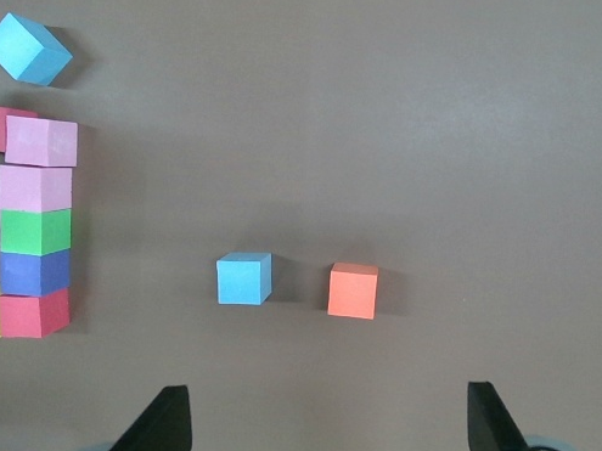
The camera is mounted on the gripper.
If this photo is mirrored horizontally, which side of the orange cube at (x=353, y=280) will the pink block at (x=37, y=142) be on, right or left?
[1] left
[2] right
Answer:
[2] right
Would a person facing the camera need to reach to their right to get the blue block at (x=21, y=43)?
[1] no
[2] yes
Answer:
[2] yes
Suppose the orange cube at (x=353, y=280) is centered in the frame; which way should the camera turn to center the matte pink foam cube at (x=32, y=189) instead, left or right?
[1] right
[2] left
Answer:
[2] left
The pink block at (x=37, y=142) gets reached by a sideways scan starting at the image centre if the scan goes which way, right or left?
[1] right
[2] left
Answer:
[2] left
